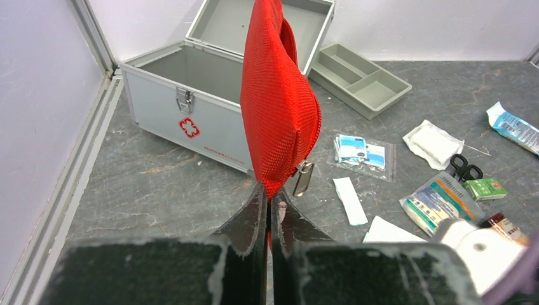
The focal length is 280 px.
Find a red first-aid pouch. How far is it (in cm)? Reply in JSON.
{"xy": [281, 114], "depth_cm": 10.4}
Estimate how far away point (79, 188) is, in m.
0.449
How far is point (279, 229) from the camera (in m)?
0.083
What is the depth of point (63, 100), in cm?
52.3
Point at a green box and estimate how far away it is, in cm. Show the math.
Position in the image: (485, 189)
Edges: (467, 190), (503, 187)
Size in pixels = √((503 - 467)² + (190 - 187)²) = 36 px
Actual size ≈ 6.3 cm
Depth = focal length · actual size / size in pixels = 280 · 6.3 / 36 = 49.0 cm
